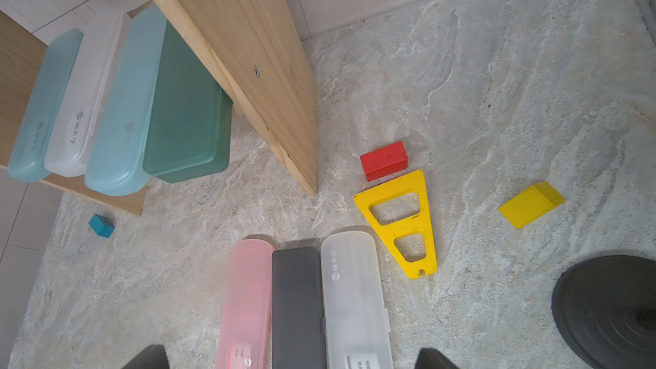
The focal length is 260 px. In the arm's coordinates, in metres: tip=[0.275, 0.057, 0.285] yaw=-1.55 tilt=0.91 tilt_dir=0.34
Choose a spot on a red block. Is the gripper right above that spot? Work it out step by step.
Red block: at (383, 161)
Where the gripper would land: (371, 333)
Gap right in the image ~ 0.039 m
Gap up in the image ~ 0.205 m
Image right, in the arm's axes = (cos(yaw), sin(yaw)) = (cos(-1.55), sin(-1.55)) = (0.021, -1.000)
Image up, in the arm's axes = (-sin(yaw), cos(yaw)) = (1.000, 0.021)
Move = gap right * image right + gap up * image up = 0.039 * (0.021, -1.000) + 0.205 * (1.000, 0.021) = (0.206, -0.035) m
Goal = tip + move = (0.275, 0.057) + (0.206, -0.035) = (0.481, 0.022) m
Distance to move = sqrt(0.206**2 + (-0.035)**2) = 0.209 m
Lined up (within 0.02 m)? 0.209 >= 0.02, so no
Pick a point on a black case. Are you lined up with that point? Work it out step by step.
Black case: at (299, 353)
Where the gripper would land: (371, 333)
Gap right in the image ~ -0.092 m
Gap up in the image ~ -0.023 m
Image right, in the arm's axes = (cos(yaw), sin(yaw)) = (cos(-1.55), sin(-1.55)) = (0.021, -1.000)
Image up, in the arm's axes = (-sin(yaw), cos(yaw)) = (1.000, 0.021)
Move = gap right * image right + gap up * image up = -0.092 * (0.021, -1.000) + (-0.023) * (1.000, 0.021) = (-0.025, 0.092) m
Goal = tip + move = (0.275, 0.057) + (-0.025, 0.092) = (0.250, 0.149) m
Distance to move = sqrt((-0.025)**2 + 0.092**2) = 0.095 m
Lined up (within 0.02 m)? 0.095 >= 0.02, so no
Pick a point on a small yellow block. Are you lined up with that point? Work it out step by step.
Small yellow block: at (541, 197)
Where the gripper would land: (371, 333)
Gap right in the image ~ 0.195 m
Gap up in the image ~ 0.130 m
Image right, in the arm's axes = (cos(yaw), sin(yaw)) = (cos(-1.55), sin(-1.55)) = (0.021, -1.000)
Image up, in the arm's axes = (-sin(yaw), cos(yaw)) = (1.000, 0.021)
Move = gap right * image right + gap up * image up = 0.195 * (0.021, -1.000) + 0.130 * (1.000, 0.021) = (0.134, -0.192) m
Goal = tip + move = (0.275, 0.057) + (0.134, -0.192) = (0.409, -0.135) m
Distance to move = sqrt(0.134**2 + (-0.192)**2) = 0.234 m
Lined up (within 0.02 m)? 0.234 >= 0.02, so no
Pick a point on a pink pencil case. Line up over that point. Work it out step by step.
Pink pencil case: at (245, 318)
Where the gripper would land: (371, 333)
Gap right in the image ~ -0.181 m
Gap up in the image ~ 0.015 m
Image right, in the arm's axes = (cos(yaw), sin(yaw)) = (cos(-1.55), sin(-1.55)) = (0.021, -1.000)
Image up, in the arm's axes = (-sin(yaw), cos(yaw)) = (1.000, 0.021)
Move = gap right * image right + gap up * image up = -0.181 * (0.021, -1.000) + 0.015 * (1.000, 0.021) = (0.011, 0.181) m
Goal = tip + move = (0.275, 0.057) + (0.011, 0.181) = (0.286, 0.238) m
Distance to move = sqrt(0.011**2 + 0.181**2) = 0.181 m
Already lined up (within 0.02 m)? 0.181 >= 0.02, so no
